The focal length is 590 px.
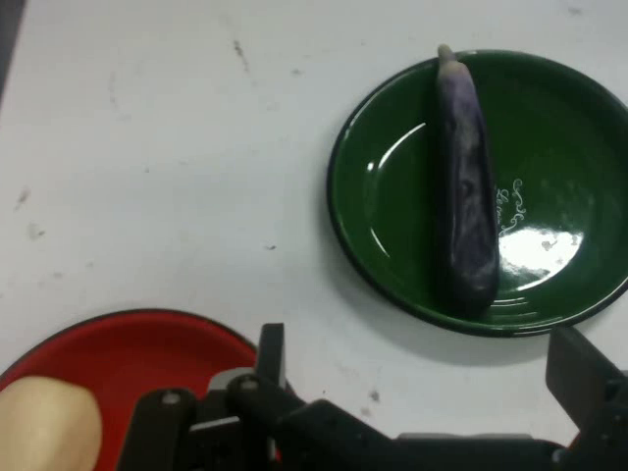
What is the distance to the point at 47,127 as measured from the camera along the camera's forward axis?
0.53 m

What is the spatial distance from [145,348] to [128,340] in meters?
0.01

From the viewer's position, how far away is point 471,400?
38.3 centimetres

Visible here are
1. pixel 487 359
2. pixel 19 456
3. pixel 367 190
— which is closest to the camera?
pixel 19 456

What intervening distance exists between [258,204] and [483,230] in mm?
174

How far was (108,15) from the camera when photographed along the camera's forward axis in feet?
1.89

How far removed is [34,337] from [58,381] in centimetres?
6.2

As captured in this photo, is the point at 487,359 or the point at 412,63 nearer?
the point at 487,359

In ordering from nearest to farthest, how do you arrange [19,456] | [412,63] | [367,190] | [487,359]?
[19,456] < [487,359] < [367,190] < [412,63]

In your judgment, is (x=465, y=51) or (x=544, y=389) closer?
(x=544, y=389)

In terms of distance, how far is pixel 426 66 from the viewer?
0.47m

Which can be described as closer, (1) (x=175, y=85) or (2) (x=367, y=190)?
(2) (x=367, y=190)

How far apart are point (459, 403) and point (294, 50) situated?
328 millimetres

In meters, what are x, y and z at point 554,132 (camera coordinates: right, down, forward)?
(0.183, -0.078, 0.455)

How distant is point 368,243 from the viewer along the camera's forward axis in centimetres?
42.2

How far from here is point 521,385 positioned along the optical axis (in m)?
0.38

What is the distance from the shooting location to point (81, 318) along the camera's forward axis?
44.3cm

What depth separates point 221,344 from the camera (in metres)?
0.40

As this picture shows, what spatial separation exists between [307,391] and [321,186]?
0.16 m

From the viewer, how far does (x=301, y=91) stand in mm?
508

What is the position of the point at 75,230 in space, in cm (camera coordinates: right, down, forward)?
(-19.1, -0.4, 47.7)

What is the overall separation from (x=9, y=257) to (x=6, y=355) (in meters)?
0.08

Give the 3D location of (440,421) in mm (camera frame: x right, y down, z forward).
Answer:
(80, 119, 380)
